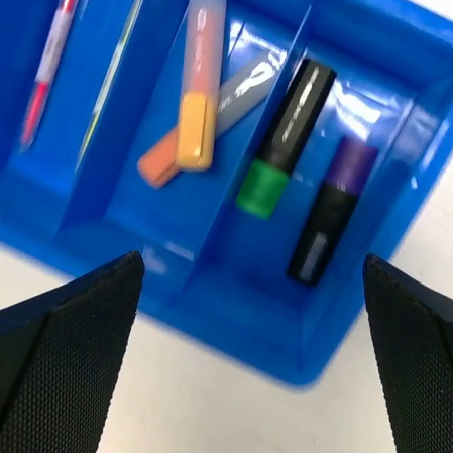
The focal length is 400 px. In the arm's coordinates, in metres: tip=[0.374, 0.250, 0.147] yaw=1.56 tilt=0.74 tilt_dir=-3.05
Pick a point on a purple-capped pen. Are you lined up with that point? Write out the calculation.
Purple-capped pen: at (339, 193)
Spot straight below the gripper: (278, 212)
Offset right in the image ≈ 0.041 m
Offset up in the image ≈ 0.016 m
Image right, in the arm's axes = (cos(yaw), sin(yaw)) = (cos(1.56), sin(1.56)) = (0.011, 1.000)
Image up, in the arm's axes = (-sin(yaw), cos(yaw)) = (-1.000, 0.011)
Move = offset right × image right + offset up × image up = 0.041 × (0.011, 1.000) + 0.016 × (-1.000, 0.011) = (-0.016, 0.041) m
New position = tip + move = (0.374, 0.250) + (-0.016, 0.041) = (0.358, 0.291) m
Length of the move = √((-0.016)² + 0.041²) = 0.044 m
Lined up (within 0.02 m)? 0.044 ≥ 0.02, so no
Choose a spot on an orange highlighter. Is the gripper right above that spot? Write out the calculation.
Orange highlighter: at (206, 9)
Spot straight below the gripper: (278, 212)
Offset right in the image ≈ -0.043 m
Offset up in the image ≈ 0.129 m
Image right, in the arm's axes = (cos(yaw), sin(yaw)) = (cos(1.56), sin(1.56)) = (0.011, 1.000)
Image up, in the arm's axes = (-sin(yaw), cos(yaw)) = (-1.000, 0.011)
Move = offset right × image right + offset up × image up = -0.043 × (0.011, 1.000) + 0.129 × (-1.000, 0.011) = (-0.129, -0.042) m
New position = tip + move = (0.374, 0.250) + (-0.129, -0.042) = (0.245, 0.208) m
Length of the move = √((-0.129)² + (-0.042)²) = 0.136 m
Lined up (within 0.02 m)? 0.136 ≥ 0.02, so no
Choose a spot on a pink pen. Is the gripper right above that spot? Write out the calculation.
Pink pen: at (63, 18)
Spot straight below the gripper: (278, 212)
Offset right in the image ≈ -0.145 m
Offset up in the image ≈ 0.130 m
Image right, in the arm's axes = (cos(yaw), sin(yaw)) = (cos(1.56), sin(1.56)) = (0.011, 1.000)
Image up, in the arm's axes = (-sin(yaw), cos(yaw)) = (-1.000, 0.011)
Move = offset right × image right + offset up × image up = -0.145 × (0.011, 1.000) + 0.130 × (-1.000, 0.011) = (-0.132, -0.144) m
New position = tip + move = (0.374, 0.250) + (-0.132, -0.144) = (0.242, 0.106) m
Length of the move = √((-0.132)² + (-0.144)²) = 0.195 m
Lined up (within 0.02 m)? 0.195 ≥ 0.02, so no
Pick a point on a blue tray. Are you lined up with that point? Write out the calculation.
Blue tray: at (406, 64)
Spot straight below the gripper: (278, 212)
Offset right in the image ≈ 0.074 m
Offset up in the image ≈ 0.092 m
Image right, in the arm's axes = (cos(yaw), sin(yaw)) = (cos(1.56), sin(1.56)) = (0.011, 1.000)
Image up, in the arm's axes = (-sin(yaw), cos(yaw)) = (-1.000, 0.011)
Move = offset right × image right + offset up × image up = 0.074 × (0.011, 1.000) + 0.092 × (-1.000, 0.011) = (-0.091, 0.075) m
New position = tip + move = (0.374, 0.250) + (-0.091, 0.075) = (0.283, 0.325) m
Length of the move = √((-0.091)² + 0.075²) = 0.118 m
Lined up (within 0.02 m)? 0.118 ≥ 0.02, so no
